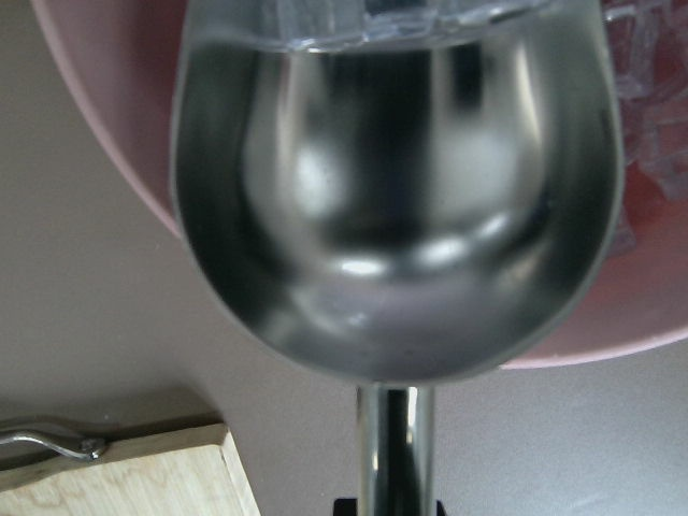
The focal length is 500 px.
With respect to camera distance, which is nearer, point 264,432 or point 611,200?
point 611,200

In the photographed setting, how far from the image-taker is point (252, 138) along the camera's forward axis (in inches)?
4.57

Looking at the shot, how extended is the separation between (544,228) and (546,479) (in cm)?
19.6

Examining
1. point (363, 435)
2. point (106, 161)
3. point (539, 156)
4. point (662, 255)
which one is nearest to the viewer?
point (363, 435)

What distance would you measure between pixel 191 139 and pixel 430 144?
5.5 cm

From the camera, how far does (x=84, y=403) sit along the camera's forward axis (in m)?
0.243

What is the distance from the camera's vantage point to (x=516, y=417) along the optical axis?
0.813 feet

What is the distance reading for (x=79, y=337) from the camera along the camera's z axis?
0.756ft

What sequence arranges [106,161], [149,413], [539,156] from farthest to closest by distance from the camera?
1. [149,413]
2. [106,161]
3. [539,156]

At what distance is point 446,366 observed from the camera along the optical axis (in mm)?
107

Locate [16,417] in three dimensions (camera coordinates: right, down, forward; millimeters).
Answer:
(-162, 80, 245)

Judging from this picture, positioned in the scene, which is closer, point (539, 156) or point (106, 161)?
point (539, 156)

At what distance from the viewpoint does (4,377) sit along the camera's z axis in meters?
0.237

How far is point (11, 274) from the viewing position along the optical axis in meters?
0.220

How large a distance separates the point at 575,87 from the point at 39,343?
24.2 centimetres

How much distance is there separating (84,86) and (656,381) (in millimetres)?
268

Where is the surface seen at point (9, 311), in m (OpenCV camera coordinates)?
(-0.153, 0.025, 0.226)

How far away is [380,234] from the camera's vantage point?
11.7 centimetres

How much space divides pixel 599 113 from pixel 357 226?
68 mm

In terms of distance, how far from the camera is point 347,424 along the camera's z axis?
247mm

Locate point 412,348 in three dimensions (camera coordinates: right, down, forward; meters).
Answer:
(0.014, 0.020, 0.106)

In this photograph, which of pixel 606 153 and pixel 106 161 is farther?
pixel 106 161

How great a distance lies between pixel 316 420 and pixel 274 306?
6.01 inches
